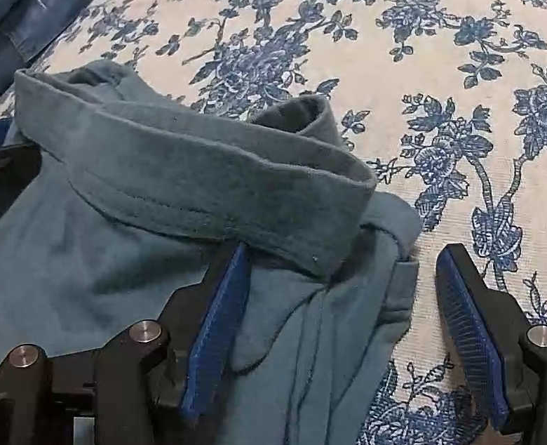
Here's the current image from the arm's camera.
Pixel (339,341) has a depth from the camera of 4.6 inches.
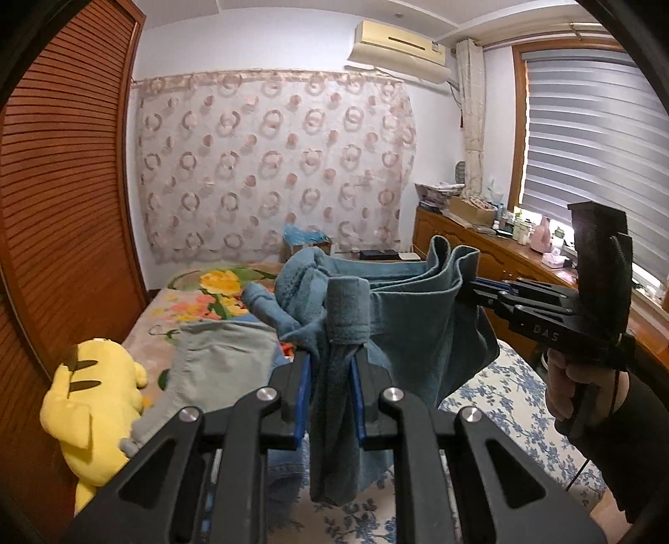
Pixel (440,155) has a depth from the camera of 80.3 inches.
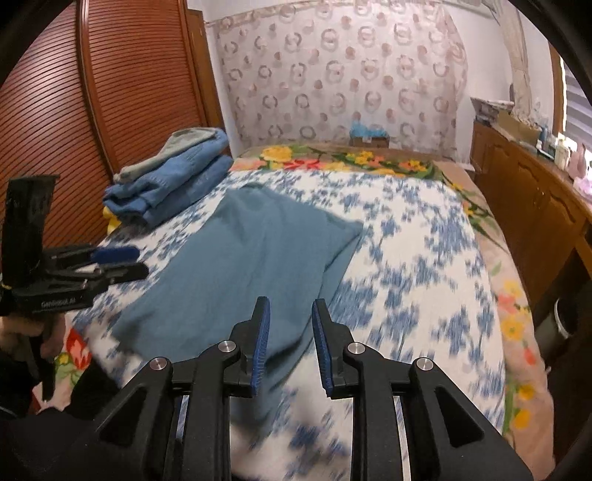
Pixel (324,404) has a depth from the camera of 5.6 inches.
